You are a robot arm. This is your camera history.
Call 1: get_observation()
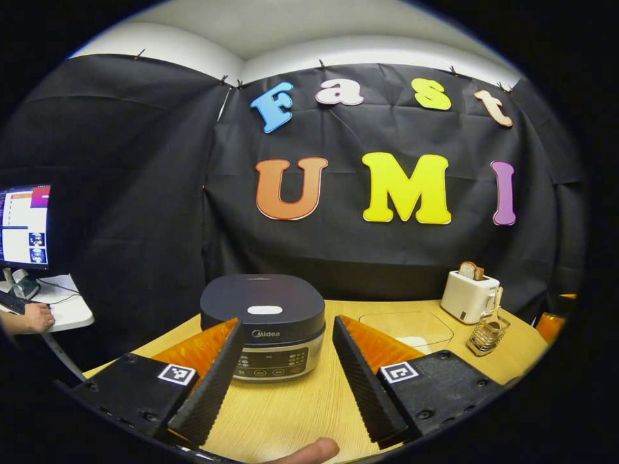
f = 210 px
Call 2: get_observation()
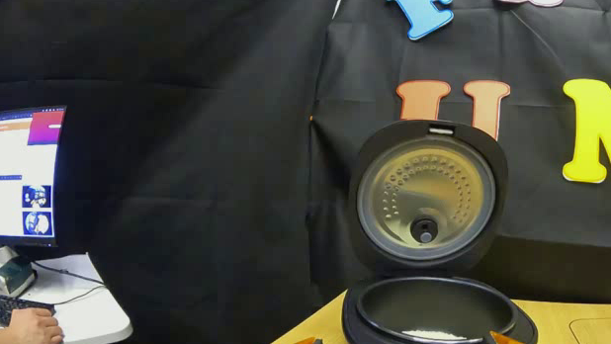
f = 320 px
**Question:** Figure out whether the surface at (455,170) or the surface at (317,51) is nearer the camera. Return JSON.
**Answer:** {"estimate": "surface at (455,170)"}

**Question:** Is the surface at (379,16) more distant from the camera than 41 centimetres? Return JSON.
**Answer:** {"estimate": true}

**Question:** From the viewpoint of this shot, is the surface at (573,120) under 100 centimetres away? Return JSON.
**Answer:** {"estimate": true}

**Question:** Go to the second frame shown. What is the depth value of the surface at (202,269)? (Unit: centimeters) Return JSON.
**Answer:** {"estimate_cm": 83.6}

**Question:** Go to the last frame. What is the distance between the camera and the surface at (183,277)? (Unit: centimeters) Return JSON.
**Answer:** {"estimate_cm": 81.2}

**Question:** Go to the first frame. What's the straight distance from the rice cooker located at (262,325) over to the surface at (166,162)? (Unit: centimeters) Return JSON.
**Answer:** {"estimate_cm": 91.9}

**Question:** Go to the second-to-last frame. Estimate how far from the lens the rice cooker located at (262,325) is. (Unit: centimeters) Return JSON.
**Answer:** {"estimate_cm": 22.6}

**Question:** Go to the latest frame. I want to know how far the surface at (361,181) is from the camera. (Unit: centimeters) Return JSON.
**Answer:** {"estimate_cm": 39.4}

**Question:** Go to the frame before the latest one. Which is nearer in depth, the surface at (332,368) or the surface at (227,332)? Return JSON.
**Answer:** {"estimate": "surface at (227,332)"}

